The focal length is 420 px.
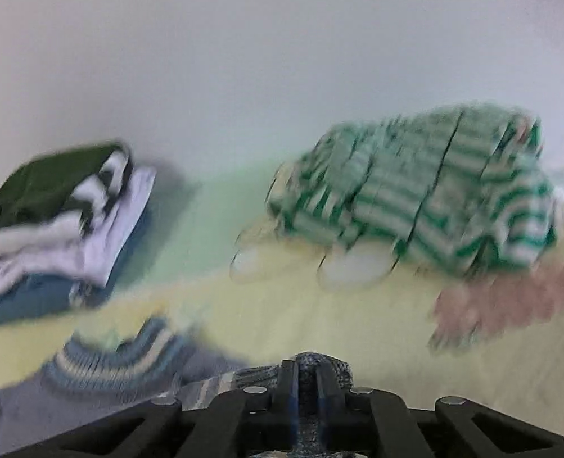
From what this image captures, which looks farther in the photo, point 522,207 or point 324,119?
point 324,119

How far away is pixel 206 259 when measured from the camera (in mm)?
422

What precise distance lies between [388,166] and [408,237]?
76mm

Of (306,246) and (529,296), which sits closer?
(529,296)

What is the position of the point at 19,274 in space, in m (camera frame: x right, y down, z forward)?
(-0.303, 0.044, 0.412)

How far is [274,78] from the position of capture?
1.693 ft

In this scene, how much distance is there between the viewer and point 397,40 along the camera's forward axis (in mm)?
473

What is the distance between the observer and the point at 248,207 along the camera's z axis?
48.7 centimetres

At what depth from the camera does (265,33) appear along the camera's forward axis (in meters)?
0.487

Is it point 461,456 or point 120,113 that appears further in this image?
point 120,113

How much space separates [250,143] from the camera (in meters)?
0.565

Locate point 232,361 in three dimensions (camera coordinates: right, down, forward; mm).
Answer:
(-36, 93, 284)

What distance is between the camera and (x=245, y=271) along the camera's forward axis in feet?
1.248

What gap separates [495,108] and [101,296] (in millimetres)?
441

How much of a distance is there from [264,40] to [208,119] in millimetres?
131

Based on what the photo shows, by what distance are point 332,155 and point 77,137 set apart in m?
0.408

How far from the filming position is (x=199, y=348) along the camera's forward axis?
0.285 m

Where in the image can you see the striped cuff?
[302, 370]
